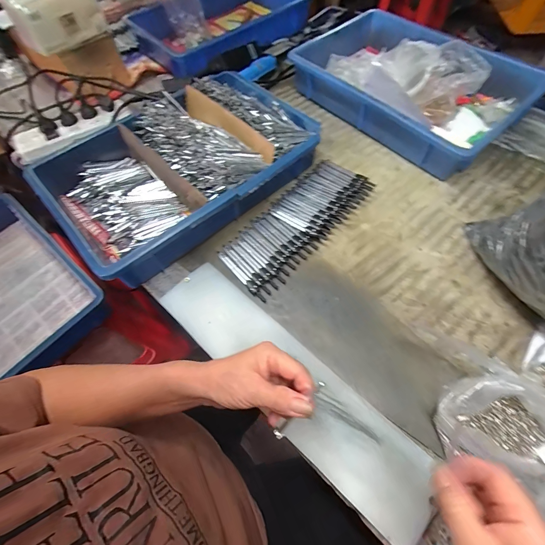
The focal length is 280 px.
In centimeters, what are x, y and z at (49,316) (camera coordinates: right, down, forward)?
(-44.2, 8.7, 56.3)

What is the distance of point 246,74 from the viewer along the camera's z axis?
2.063 feet

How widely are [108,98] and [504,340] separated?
0.85m

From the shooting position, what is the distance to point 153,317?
0.89 meters

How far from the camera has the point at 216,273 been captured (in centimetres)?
42.8

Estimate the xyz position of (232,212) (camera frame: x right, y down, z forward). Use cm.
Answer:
(-6.4, -9.7, 46.1)

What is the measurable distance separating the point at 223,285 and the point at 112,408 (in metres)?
0.20

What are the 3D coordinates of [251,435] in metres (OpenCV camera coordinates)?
(-0.062, 0.467, 0.815)

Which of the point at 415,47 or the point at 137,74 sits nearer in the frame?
the point at 415,47

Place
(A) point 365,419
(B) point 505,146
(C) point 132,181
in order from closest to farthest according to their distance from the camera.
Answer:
(A) point 365,419 → (C) point 132,181 → (B) point 505,146

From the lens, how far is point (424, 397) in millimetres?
348

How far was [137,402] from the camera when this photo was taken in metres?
0.28

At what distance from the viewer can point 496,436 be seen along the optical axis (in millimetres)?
323

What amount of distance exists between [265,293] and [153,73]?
615mm

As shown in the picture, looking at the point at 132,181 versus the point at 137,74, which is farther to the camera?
the point at 137,74

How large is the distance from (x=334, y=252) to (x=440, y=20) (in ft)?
6.18

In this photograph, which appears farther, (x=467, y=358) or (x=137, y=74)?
(x=137, y=74)

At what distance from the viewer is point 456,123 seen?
55.4cm

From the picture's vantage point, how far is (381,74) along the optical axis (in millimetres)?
471

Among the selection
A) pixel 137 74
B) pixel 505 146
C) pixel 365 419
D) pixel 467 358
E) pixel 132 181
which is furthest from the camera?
pixel 137 74

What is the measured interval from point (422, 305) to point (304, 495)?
300 millimetres

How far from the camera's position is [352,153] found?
559mm

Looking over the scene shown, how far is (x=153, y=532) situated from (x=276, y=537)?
207mm
